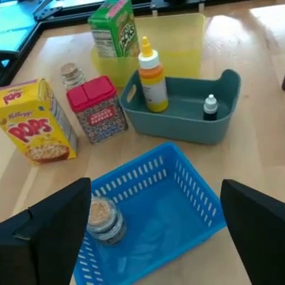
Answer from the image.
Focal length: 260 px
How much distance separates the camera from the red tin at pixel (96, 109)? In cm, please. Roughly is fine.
35 cm
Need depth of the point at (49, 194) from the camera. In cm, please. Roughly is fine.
36 cm
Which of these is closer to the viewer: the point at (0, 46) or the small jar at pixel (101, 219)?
the small jar at pixel (101, 219)
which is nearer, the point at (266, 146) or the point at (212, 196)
the point at (212, 196)
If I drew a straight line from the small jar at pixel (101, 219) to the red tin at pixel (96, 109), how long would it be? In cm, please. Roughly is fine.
16 cm
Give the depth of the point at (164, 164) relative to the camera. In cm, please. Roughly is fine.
32 cm
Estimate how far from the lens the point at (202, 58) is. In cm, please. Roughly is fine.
48 cm
